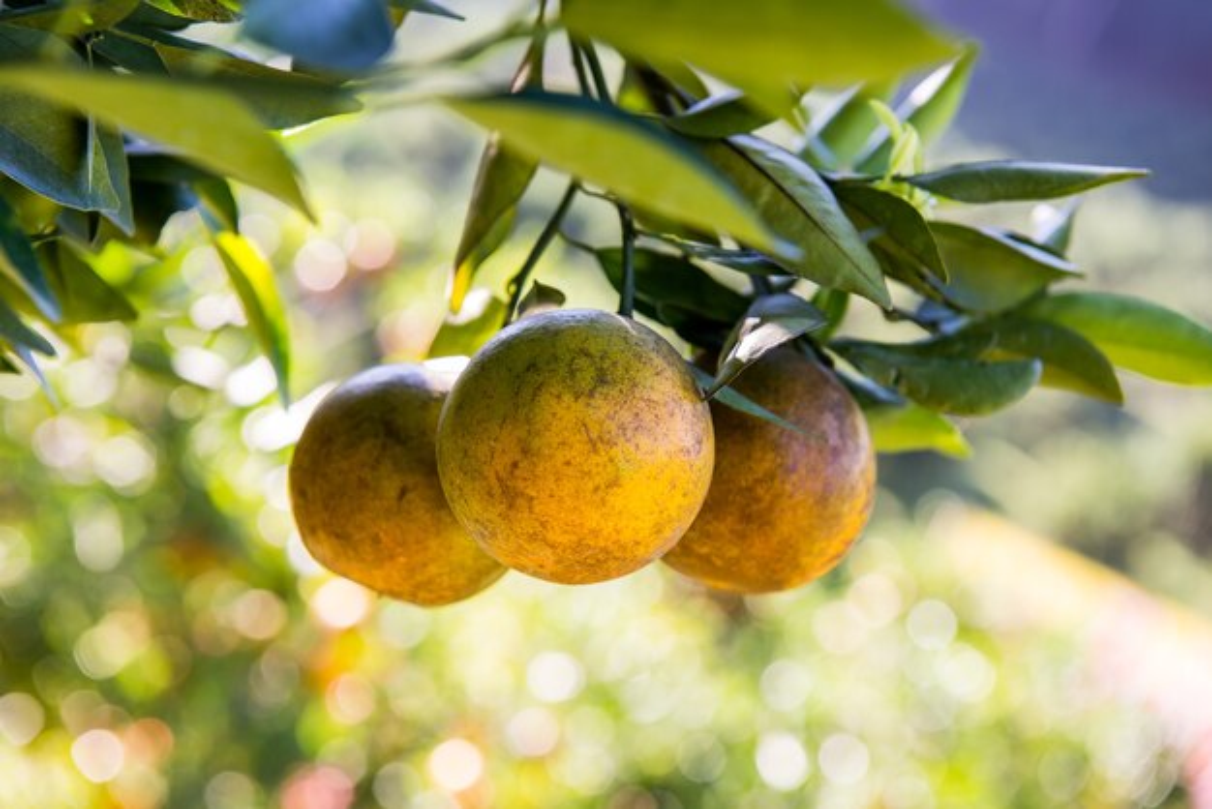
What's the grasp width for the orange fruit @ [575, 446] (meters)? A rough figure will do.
0.07

